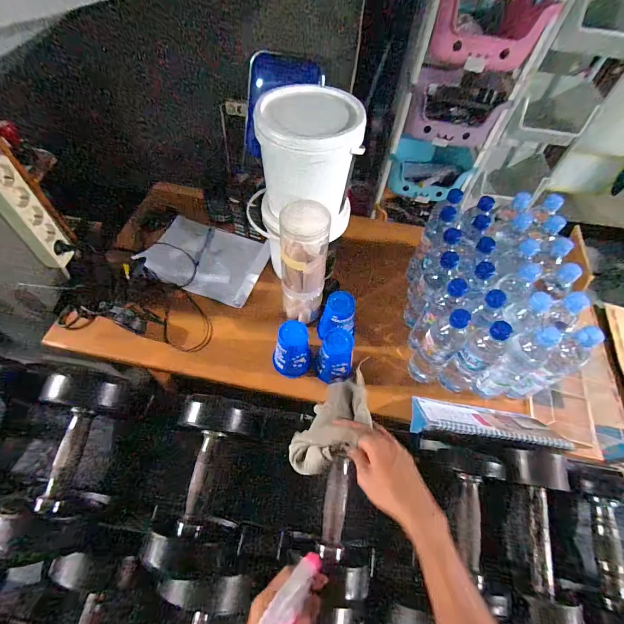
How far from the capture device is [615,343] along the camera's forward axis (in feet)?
2.772

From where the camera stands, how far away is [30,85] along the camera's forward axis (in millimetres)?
707

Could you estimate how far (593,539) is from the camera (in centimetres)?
52.4

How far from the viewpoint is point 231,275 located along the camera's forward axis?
2.770 feet

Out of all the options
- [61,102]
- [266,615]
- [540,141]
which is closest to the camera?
[266,615]

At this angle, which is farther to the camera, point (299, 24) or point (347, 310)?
point (299, 24)

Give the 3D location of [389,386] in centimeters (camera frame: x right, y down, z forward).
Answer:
(17.0, 16.3, 74.4)

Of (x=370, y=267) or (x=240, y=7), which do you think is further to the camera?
(x=240, y=7)

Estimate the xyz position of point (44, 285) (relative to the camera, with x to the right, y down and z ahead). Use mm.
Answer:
(-601, -59, 764)

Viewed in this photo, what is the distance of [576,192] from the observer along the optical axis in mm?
1972

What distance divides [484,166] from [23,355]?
167.1 cm

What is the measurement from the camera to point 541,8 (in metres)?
0.990

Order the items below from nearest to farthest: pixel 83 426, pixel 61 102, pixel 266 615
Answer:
pixel 266 615, pixel 83 426, pixel 61 102

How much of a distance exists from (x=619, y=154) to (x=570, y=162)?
261 millimetres

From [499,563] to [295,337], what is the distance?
19.06 inches

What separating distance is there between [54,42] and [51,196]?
1.094ft

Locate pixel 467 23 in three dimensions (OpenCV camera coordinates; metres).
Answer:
(0.480, -0.893, 1.051)

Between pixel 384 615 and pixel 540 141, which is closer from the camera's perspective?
pixel 384 615

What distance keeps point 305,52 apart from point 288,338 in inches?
50.60

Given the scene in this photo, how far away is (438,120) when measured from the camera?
128.7 centimetres

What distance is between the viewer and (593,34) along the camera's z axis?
1151mm

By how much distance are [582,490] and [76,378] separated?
2.716 ft

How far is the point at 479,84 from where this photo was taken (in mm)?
1183
